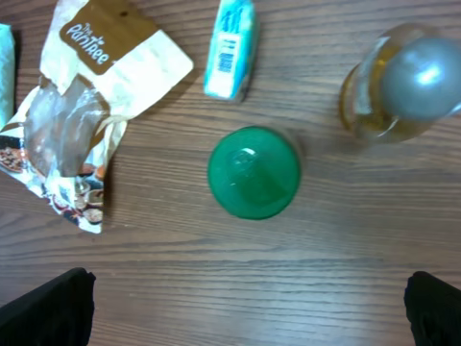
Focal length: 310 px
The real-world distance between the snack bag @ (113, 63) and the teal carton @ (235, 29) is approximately 4.2 inches.
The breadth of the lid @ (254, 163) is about 2.5 inches.
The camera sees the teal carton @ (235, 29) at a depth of 9.2 inches.
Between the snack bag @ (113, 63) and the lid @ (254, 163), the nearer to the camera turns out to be the lid.
